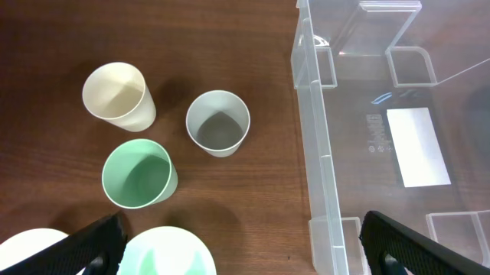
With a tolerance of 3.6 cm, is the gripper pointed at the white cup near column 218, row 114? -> No
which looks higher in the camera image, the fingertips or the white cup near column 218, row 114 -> In the camera image, the white cup near column 218, row 114 appears higher than the fingertips.
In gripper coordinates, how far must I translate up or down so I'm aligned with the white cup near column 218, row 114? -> The TCP, moving up or down in the end effector's frame to center on the white cup near column 218, row 114, needs to go 5.7 cm down.
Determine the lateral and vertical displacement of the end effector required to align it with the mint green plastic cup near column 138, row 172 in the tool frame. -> Move 14.8 cm to the left and 12.2 cm down.
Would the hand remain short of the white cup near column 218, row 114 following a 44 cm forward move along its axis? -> No
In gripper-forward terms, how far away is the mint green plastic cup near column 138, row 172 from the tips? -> 21.6 cm.
